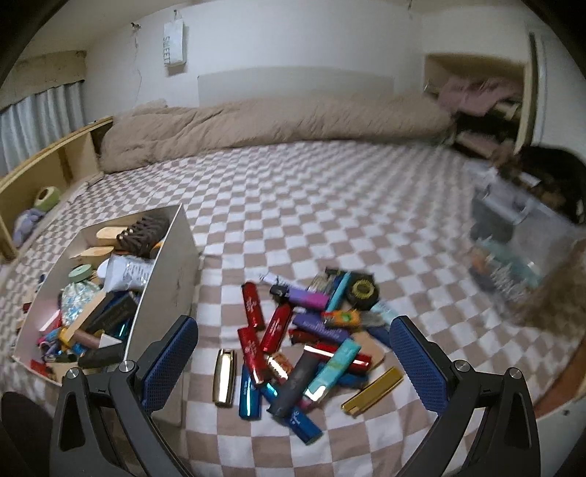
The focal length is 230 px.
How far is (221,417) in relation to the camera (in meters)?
0.191

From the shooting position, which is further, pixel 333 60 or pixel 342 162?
pixel 333 60

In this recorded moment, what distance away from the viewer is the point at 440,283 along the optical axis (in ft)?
1.065

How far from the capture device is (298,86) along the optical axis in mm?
1020

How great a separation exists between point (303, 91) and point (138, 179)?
0.970m

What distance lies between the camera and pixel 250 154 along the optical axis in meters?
0.843

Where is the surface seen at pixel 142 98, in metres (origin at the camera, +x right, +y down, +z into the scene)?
(-0.916, -0.926, 0.887)

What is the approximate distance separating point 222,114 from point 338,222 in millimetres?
880

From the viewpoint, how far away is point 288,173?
0.678m

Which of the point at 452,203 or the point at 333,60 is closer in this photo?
the point at 452,203

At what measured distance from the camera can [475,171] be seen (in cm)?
73.1

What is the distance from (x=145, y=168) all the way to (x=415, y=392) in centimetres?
119.9

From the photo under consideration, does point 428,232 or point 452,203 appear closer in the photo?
point 428,232

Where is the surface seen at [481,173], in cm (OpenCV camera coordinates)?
(84.3, -35.8, 72.1)

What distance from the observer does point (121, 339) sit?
0.189m

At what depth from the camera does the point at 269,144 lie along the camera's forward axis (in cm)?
92.5

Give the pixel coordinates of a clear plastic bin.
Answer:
(519, 250)

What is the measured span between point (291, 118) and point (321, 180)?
0.459 metres
